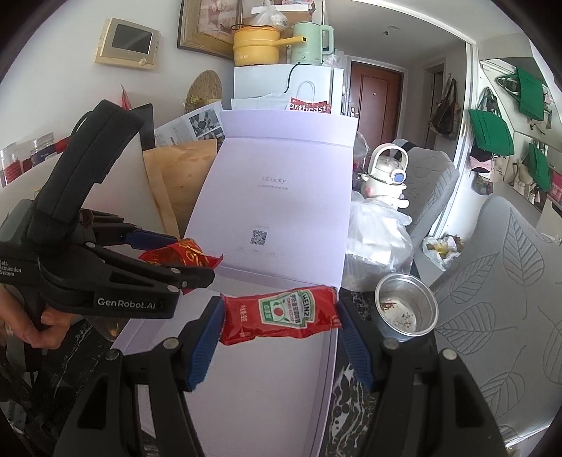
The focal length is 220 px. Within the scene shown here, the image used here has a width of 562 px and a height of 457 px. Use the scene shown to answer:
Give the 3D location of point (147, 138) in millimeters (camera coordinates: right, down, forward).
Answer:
(-223, -177, 284)

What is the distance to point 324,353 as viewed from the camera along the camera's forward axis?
0.22 meters

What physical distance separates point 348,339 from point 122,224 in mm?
194

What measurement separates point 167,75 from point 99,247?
763 millimetres

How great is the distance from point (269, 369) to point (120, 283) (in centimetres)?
19.2

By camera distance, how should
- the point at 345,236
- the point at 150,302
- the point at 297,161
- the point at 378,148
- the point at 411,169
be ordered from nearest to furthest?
the point at 150,302 < the point at 345,236 < the point at 297,161 < the point at 378,148 < the point at 411,169

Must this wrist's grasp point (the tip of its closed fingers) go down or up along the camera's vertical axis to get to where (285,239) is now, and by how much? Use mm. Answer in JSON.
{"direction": "up", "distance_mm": 41}

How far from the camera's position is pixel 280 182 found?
30.2 cm

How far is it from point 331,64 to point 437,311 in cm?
109.8

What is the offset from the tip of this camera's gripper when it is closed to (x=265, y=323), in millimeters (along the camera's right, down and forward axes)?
(-9, 7, -17)

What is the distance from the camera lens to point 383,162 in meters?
0.40

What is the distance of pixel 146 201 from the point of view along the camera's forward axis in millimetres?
302

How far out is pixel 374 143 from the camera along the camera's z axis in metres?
3.34

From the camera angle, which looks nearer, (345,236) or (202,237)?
(345,236)

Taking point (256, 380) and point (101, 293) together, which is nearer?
point (101, 293)

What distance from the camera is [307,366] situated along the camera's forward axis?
0.22 meters

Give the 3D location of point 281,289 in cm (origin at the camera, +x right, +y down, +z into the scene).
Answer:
(0.2, 5.9, 27.2)

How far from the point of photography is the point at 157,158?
279mm

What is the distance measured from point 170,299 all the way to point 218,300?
0.03 m

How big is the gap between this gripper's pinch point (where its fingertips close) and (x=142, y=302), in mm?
81

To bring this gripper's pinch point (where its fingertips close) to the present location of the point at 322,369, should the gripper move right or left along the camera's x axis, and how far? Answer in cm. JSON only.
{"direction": "right", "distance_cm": 4.6}

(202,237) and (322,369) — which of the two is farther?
(202,237)

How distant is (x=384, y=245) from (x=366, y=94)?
3868mm

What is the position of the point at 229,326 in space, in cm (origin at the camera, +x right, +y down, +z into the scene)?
(-2.7, 4.5, 11.0)

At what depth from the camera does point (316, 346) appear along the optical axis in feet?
0.80

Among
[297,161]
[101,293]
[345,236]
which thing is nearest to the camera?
[101,293]

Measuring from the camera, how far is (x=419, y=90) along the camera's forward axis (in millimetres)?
2073
